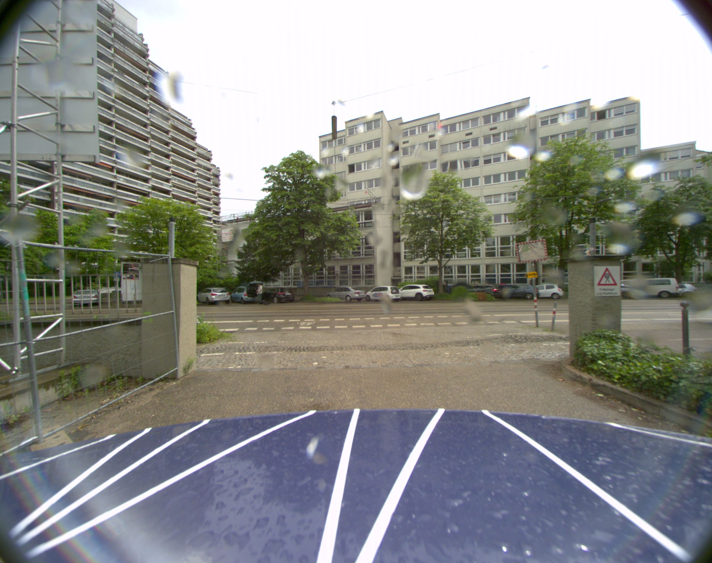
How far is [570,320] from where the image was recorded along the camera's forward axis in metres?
4.72

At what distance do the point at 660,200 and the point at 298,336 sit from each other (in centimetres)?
3874

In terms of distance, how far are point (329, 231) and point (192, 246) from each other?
14183 millimetres

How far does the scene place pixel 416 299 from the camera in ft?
77.9

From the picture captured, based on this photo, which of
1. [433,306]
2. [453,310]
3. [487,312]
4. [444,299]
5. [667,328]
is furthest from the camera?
[444,299]

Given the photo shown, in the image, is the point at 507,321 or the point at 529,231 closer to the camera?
the point at 507,321

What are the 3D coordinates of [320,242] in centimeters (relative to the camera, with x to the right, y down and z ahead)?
(-354, -399, 2420)

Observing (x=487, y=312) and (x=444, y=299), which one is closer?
(x=487, y=312)

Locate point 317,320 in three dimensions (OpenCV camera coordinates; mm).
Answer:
(-1928, 1770, 12240)

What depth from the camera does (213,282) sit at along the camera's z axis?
95.6 feet

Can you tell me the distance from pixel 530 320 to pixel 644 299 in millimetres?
22023

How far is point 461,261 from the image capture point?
35743 mm

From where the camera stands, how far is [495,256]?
118 ft

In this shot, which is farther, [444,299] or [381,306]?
[444,299]

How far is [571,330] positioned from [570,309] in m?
0.40

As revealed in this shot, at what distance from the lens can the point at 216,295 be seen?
22120mm

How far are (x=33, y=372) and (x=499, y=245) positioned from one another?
39082 mm

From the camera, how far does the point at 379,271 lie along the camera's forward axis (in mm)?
32246

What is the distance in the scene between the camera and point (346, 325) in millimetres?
10733

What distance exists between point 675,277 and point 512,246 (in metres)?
15.7

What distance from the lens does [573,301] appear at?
15.1ft

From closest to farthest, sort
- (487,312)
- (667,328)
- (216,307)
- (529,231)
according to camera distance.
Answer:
1. (667,328)
2. (487,312)
3. (216,307)
4. (529,231)

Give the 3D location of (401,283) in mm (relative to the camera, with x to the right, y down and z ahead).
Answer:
(6767, -219, 38477)
